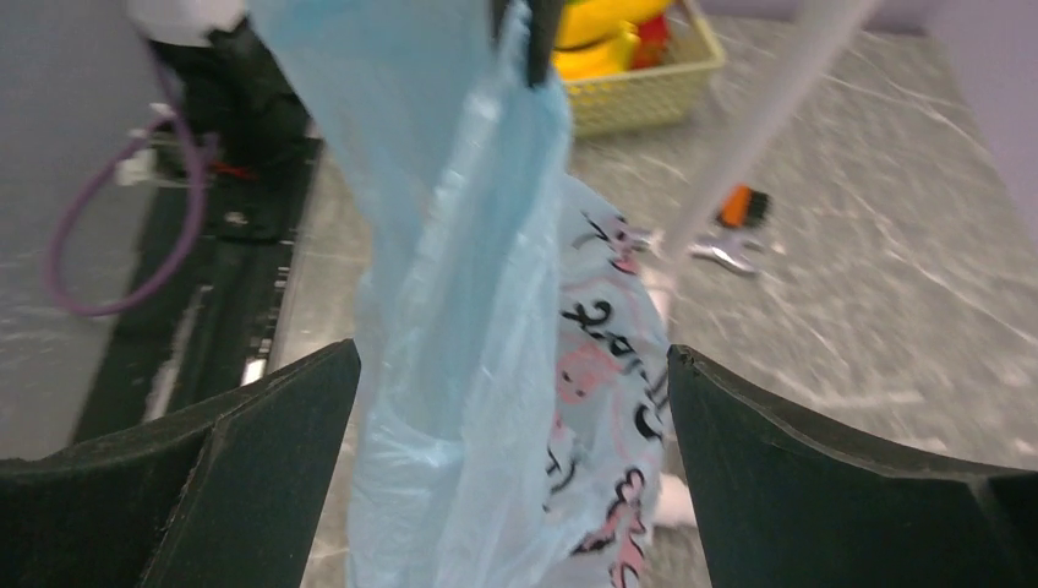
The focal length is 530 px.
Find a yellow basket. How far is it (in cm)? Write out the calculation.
Location: (639, 98)
Opposite edges: (577, 136), (713, 35)
Span in the image = √((713 − 577)² + (136 − 35)²) = 169 px
True span ≈ 15.5 cm
Depth = focal length × true span ÷ span in the image = 530 × 15.5 ÷ 169 = 48.6 cm
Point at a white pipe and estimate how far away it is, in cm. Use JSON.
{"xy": [761, 125], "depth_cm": 29.3}
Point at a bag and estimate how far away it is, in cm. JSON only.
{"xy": [506, 315], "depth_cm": 13.5}
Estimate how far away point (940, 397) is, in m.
0.45
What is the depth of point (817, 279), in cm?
49.2
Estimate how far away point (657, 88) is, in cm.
49.4
